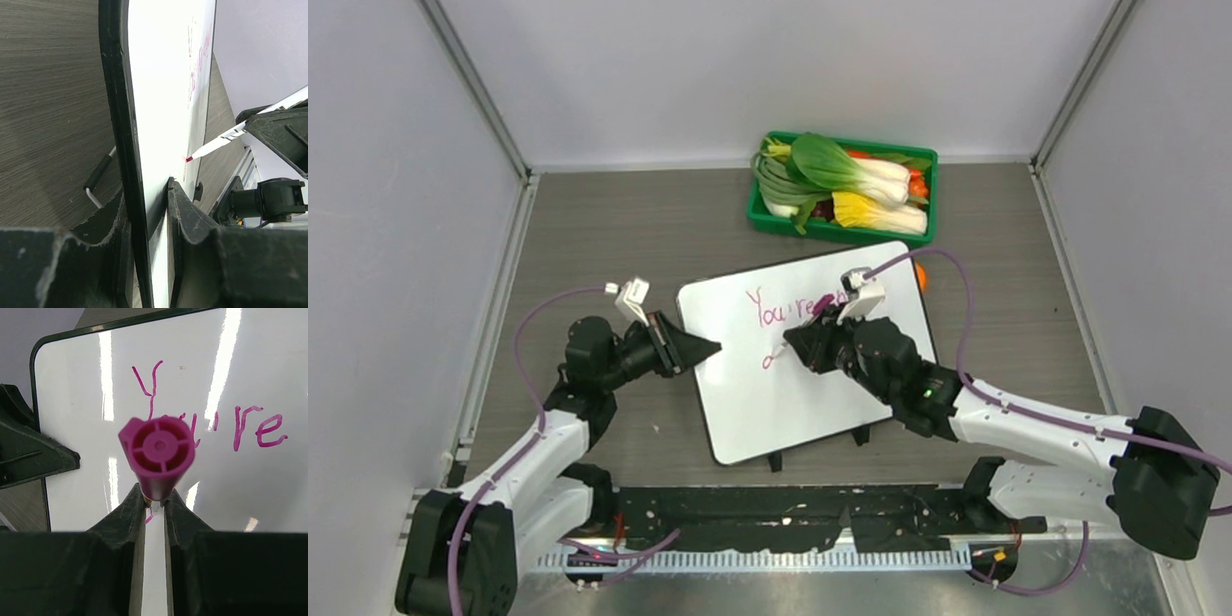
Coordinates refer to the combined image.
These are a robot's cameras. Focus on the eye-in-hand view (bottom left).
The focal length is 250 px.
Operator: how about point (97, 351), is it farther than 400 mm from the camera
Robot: Nope
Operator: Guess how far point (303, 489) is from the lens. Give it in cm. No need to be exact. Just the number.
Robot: 15
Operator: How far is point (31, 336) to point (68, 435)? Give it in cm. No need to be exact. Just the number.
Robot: 52
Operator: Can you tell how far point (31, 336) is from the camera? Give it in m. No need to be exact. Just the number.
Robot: 0.62
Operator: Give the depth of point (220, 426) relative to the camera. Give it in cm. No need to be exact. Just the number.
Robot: 17
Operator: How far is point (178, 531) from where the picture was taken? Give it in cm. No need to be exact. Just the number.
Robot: 8
